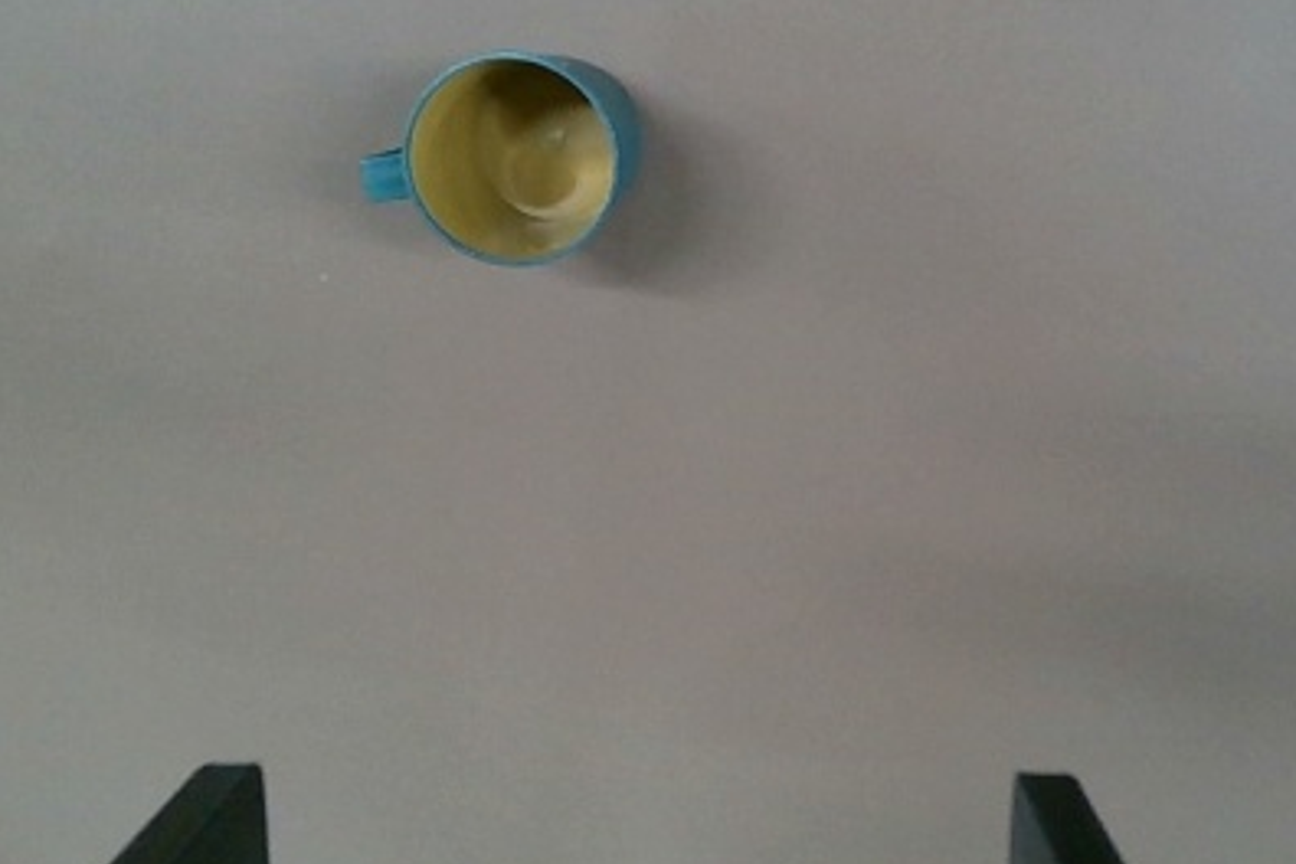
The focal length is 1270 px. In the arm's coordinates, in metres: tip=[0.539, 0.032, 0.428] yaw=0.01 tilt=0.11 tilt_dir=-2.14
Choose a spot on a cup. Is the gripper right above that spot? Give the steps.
Cup: pixel (518, 155)
Spot straight below the gripper: (758, 275)
Gap right in the picture: about -0.107 m
Gap up in the picture: about 0.056 m
Picture right, in the arm's axes = (cos(yaw), sin(yaw)) = (cos(0.01), sin(0.01)) = (1.000, 0.010)
Picture up, in the arm's axes = (-sin(yaw), cos(yaw)) = (-0.010, 1.000)
Move = gap right * picture right + gap up * picture up = -0.107 * (1.000, 0.010) + 0.056 * (-0.010, 1.000) = (-0.108, 0.055) m
Goal = tip + move = (0.539, 0.032) + (-0.108, 0.055) = (0.431, 0.087) m
Distance to move = sqrt((-0.108)^2 + 0.055^2) = 0.121 m
Lined up (within 0.02 m)? 0.121 >= 0.02, so no
